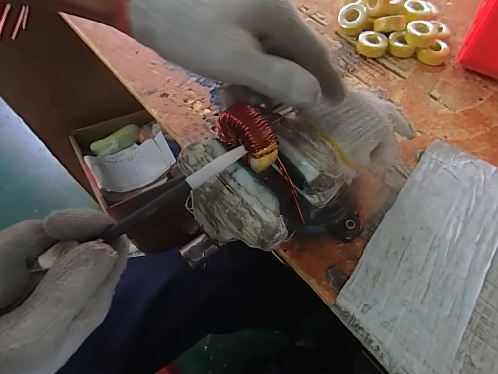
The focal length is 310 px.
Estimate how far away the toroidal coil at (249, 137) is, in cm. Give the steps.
Opposite edges: (223, 111), (274, 162)
Actual size: about 5.3 cm
Size in the image = sqrt((274 - 223)^2 + (162 - 111)^2) = 72 px
Distance from the camera = focal length * actual size / size in the image = 310 * 5.3 / 72 = 22.8 cm
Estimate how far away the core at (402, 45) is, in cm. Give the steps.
Opposite edges: (387, 48), (415, 48)
Actual size: about 4.6 cm
Size in the image = 415 - 387 = 28 px
Distance from the camera = focal length * actual size / size in the image = 310 * 4.6 / 28 = 50.9 cm
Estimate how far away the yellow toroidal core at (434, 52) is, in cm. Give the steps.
Opposite edges: (419, 61), (447, 44)
Actual size: about 5.4 cm
Size in the image = sqrt((447 - 419)^2 + (61 - 44)^2) = 33 px
Distance from the camera = focal length * actual size / size in the image = 310 * 5.4 / 33 = 50.7 cm
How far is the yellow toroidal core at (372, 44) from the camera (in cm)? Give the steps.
Opposite edges: (355, 45), (388, 45)
Actual size: about 5.4 cm
Size in the image = 388 - 355 = 33 px
Distance from the camera = focal length * actual size / size in the image = 310 * 5.4 / 33 = 50.7 cm
